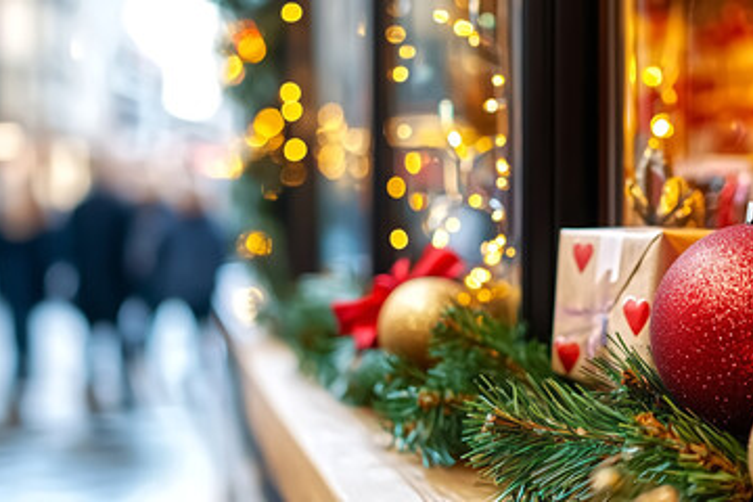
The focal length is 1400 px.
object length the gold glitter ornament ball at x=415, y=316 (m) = 0.06
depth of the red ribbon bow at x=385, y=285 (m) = 1.17
